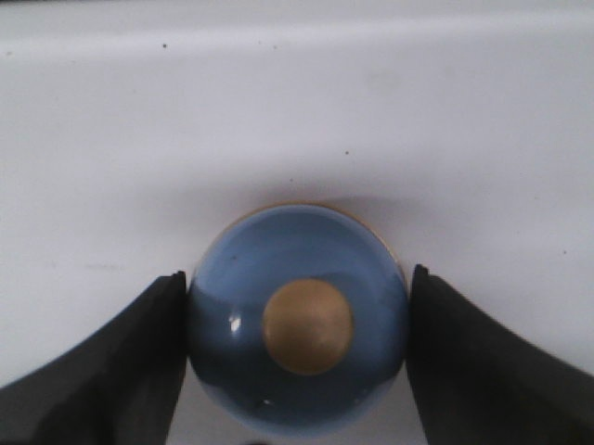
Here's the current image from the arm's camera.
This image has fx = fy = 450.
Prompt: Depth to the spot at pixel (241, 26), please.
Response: 15.9 centimetres.

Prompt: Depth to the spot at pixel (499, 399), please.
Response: 7.5 centimetres.

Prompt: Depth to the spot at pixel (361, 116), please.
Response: 15.8 centimetres.

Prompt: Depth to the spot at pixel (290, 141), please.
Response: 15.6 centimetres.

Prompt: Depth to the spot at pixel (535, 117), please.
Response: 16.3 centimetres.

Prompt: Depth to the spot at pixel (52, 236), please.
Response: 14.6 centimetres.

